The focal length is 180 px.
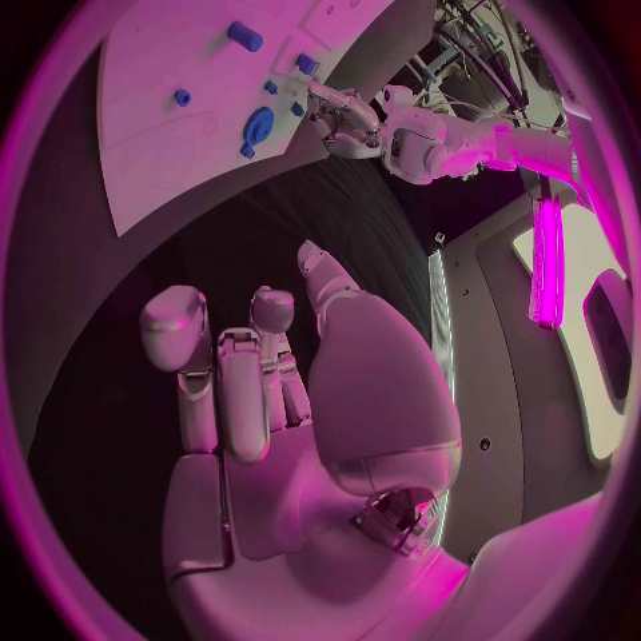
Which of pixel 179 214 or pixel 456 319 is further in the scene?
pixel 456 319

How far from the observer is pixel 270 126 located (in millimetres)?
238

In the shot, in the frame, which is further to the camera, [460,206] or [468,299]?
[460,206]

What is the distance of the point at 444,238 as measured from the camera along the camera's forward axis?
2272 mm

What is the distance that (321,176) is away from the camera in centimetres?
131.6

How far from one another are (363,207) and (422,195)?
132.6 centimetres

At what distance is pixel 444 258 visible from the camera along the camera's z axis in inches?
85.70

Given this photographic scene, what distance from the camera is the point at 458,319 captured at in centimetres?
149.2

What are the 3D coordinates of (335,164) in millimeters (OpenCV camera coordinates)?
(201, -1232, 1521)

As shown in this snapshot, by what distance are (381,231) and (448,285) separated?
1049mm

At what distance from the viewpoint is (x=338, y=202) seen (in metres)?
1.360

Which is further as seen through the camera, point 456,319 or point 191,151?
point 456,319

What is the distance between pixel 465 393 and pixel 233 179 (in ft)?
5.645

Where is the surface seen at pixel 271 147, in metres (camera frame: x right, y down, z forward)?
(-0.097, -0.309, 0.323)

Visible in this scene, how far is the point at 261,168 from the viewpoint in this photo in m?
0.371

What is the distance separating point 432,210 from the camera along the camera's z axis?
2154 millimetres

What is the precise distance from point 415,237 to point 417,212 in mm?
296

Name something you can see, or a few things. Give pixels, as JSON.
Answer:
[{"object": "wrists", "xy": [410, 146]}]
